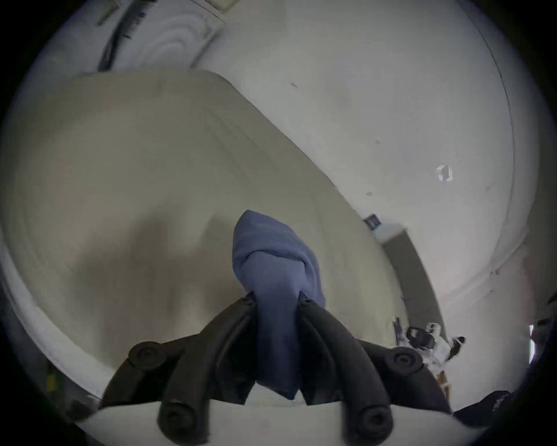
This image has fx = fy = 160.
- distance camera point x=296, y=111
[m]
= 0.880
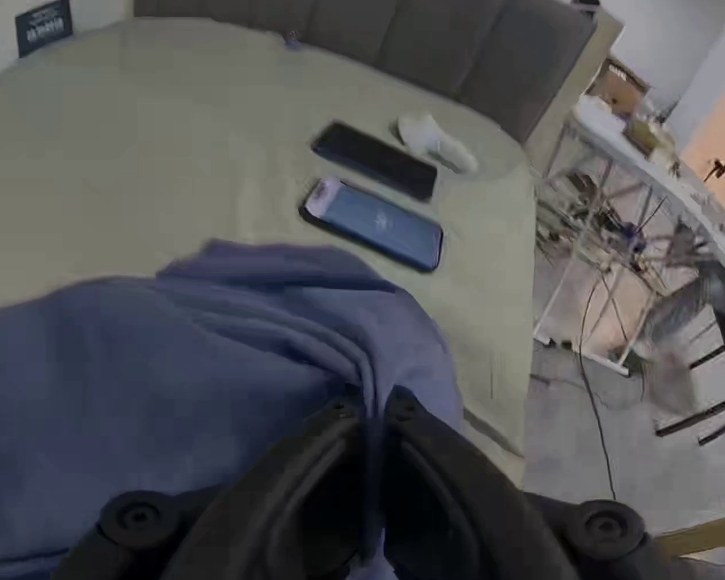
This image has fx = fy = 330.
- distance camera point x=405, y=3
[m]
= 0.400
